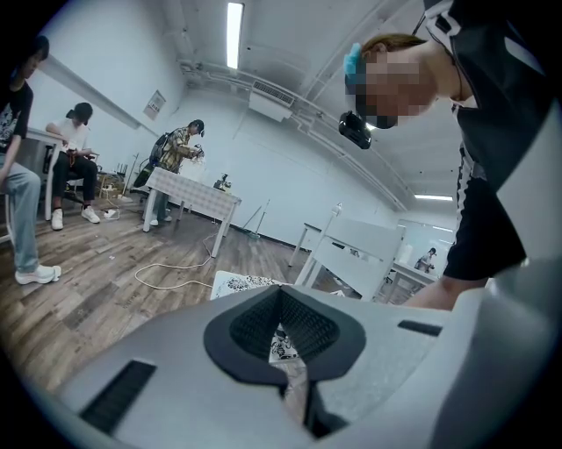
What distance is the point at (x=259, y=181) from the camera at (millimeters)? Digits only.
3136
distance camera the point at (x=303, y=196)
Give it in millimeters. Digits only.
3469
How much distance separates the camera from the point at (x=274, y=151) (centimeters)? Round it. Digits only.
309
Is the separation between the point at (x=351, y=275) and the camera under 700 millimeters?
Yes.
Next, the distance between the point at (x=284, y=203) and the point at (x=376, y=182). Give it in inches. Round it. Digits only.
120
